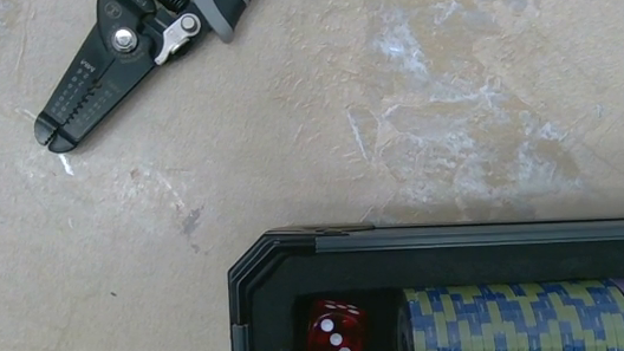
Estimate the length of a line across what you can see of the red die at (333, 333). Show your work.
Actual size ≈ 1.8 cm
Opposite edges: (309, 330), (364, 337)
Size in pixels = √((364 − 309)² + (337 − 330)²) = 55 px
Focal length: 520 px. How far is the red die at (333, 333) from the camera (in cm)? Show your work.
Depth = focal length × actual size / size in pixels = 520 × 1.8 / 55 = 17.0 cm
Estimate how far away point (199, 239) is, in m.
0.204
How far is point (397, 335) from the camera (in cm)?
17.0
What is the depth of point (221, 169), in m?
0.203
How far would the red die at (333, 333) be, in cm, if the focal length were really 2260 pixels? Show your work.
Depth = focal length × actual size / size in pixels = 2260 × 1.8 / 55 = 74.0 cm
